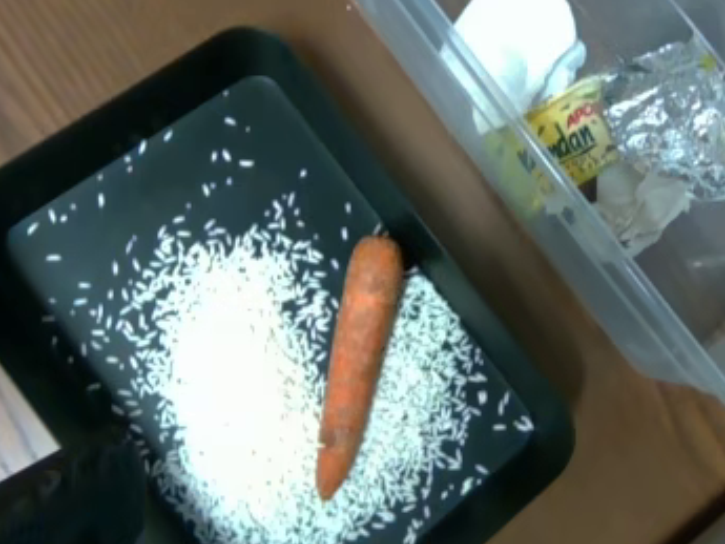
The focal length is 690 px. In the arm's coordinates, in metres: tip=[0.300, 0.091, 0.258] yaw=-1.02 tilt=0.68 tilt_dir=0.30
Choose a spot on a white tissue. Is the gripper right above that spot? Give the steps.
White tissue: at (515, 22)
Spot straight below the gripper: (344, 387)
Gap right in the picture: about 0.085 m
Gap up in the picture: about 0.197 m
Picture right, in the arm's axes = (cos(yaw), sin(yaw)) = (cos(-1.02), sin(-1.02)) = (0.523, -0.852)
Picture up, in the arm's axes = (-sin(yaw), cos(yaw)) = (0.852, 0.523)
Move = gap right * picture right + gap up * picture up = 0.085 * (0.523, -0.852) + 0.197 * (0.852, 0.523) = (0.212, 0.031) m
Goal = tip + move = (0.300, 0.091) + (0.212, 0.031) = (0.512, 0.122) m
Length of the move = sqrt(0.212^2 + 0.031^2) = 0.214 m
Lined up (within 0.02 m)? 0.214 >= 0.02, so no
